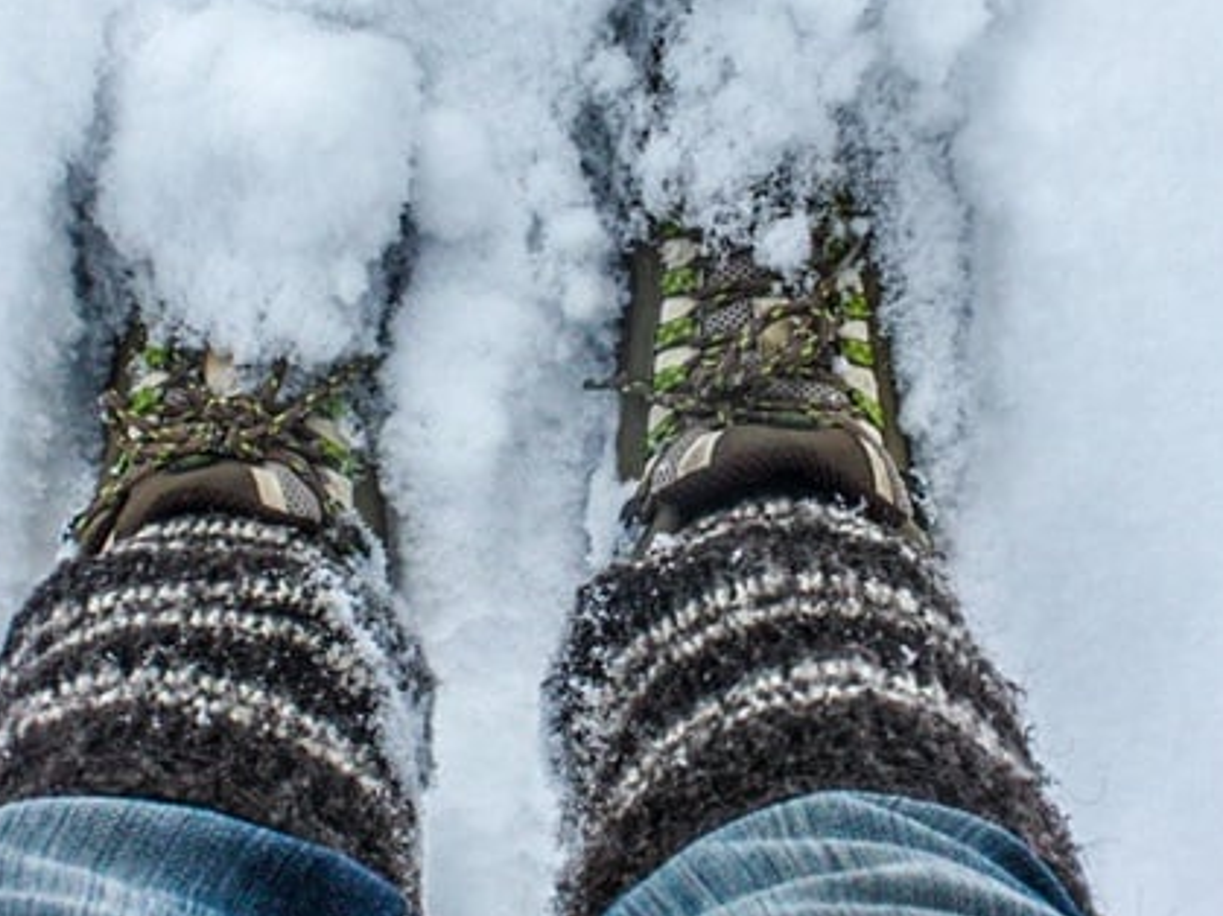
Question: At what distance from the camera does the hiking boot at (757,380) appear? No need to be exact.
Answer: The camera's distance to the hiking boot at (757,380) comes out to 0.66 metres.

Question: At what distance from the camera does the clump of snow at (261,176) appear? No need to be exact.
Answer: The camera's distance to the clump of snow at (261,176) comes out to 0.67 metres.

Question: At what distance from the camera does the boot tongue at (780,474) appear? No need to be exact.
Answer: The camera's distance to the boot tongue at (780,474) comes out to 0.62 metres.

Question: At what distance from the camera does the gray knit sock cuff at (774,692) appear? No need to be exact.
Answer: The camera's distance to the gray knit sock cuff at (774,692) comes out to 0.53 metres.

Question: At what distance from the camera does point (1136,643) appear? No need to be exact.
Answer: The camera's distance to point (1136,643) comes out to 0.65 metres.

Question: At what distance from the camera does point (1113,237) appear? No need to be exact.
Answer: The camera's distance to point (1113,237) comes out to 0.66 metres.

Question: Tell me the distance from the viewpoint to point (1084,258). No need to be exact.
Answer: Along the camera's viewing axis, point (1084,258) is 0.67 metres out.

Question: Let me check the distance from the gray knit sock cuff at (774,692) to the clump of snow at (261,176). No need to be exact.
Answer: Between the gray knit sock cuff at (774,692) and the clump of snow at (261,176), the distance is 0.26 metres.

